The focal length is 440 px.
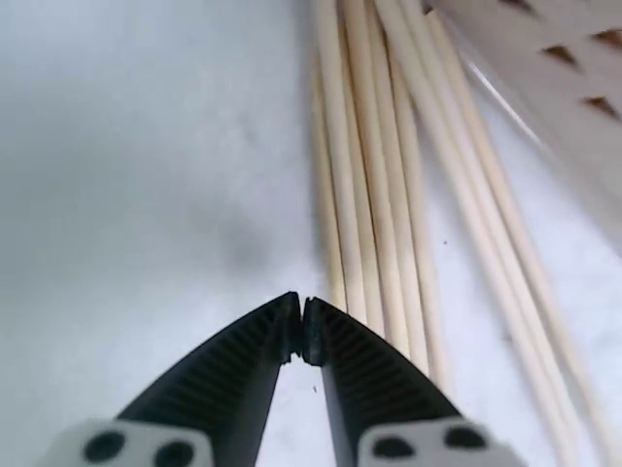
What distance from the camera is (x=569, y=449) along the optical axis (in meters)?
0.173

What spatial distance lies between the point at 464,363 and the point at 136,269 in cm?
11.9

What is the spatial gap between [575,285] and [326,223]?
97 mm

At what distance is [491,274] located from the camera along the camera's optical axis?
151mm

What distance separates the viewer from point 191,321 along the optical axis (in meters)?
0.156

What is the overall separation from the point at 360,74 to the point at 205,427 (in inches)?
4.20

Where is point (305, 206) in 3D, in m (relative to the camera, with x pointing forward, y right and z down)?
(0.151, -0.005, -0.009)

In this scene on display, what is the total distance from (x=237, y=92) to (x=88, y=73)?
0.147 feet

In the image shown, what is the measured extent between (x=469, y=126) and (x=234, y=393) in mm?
101

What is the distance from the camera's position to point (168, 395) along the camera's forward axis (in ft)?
0.300

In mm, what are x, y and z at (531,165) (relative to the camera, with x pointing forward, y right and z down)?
(151, 72, -23)

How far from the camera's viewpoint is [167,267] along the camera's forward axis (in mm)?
151

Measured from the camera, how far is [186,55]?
13.6 centimetres

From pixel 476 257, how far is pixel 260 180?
78 millimetres

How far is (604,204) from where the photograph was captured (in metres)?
0.155

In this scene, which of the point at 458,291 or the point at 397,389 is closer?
the point at 397,389

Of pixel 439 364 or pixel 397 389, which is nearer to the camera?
pixel 397 389

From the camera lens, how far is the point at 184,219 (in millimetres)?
148

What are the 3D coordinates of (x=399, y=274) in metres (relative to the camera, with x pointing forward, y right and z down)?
(0.143, 0.026, 0.013)

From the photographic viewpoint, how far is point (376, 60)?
137mm
